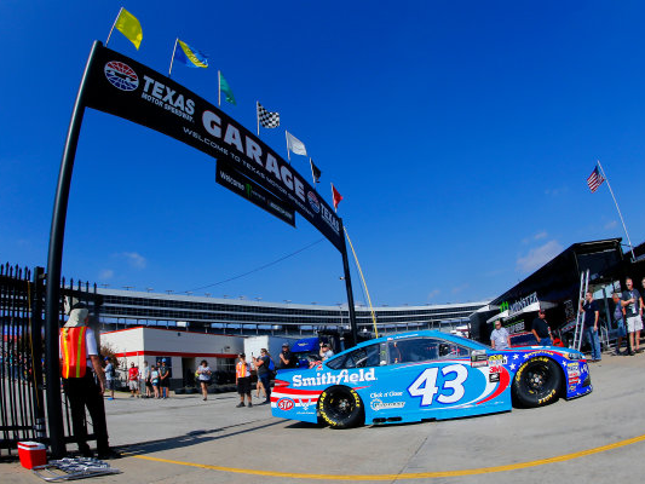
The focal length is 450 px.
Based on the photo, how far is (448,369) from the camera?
22.3ft

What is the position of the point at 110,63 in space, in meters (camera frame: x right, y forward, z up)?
(-3.27, 6.85, 2.76)

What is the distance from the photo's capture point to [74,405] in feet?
17.3

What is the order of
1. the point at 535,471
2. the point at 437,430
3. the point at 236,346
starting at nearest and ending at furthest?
1. the point at 535,471
2. the point at 437,430
3. the point at 236,346

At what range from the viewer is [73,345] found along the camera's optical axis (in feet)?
17.4

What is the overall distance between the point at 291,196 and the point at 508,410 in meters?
8.18

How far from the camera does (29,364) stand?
563 centimetres

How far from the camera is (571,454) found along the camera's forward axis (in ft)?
13.6

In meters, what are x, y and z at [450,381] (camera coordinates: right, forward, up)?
(1.93, 6.75, -2.10)

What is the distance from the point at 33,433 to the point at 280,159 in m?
8.88

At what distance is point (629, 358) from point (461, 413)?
6.21 metres

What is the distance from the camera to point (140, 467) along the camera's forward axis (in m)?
4.90

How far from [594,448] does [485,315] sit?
3807 cm

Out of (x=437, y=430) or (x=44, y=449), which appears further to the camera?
(x=437, y=430)

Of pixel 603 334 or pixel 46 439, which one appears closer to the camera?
pixel 46 439

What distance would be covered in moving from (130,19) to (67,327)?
16.6 feet

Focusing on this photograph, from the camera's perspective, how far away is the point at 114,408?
1371 cm

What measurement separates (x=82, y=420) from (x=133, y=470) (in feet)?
3.30

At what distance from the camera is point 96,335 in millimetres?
6175

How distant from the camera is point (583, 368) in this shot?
6.96 metres

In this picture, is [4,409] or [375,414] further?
[375,414]

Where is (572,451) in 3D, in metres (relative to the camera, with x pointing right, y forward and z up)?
(2.35, 4.22, -1.97)

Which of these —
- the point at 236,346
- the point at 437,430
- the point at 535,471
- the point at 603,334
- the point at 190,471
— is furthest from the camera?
the point at 236,346
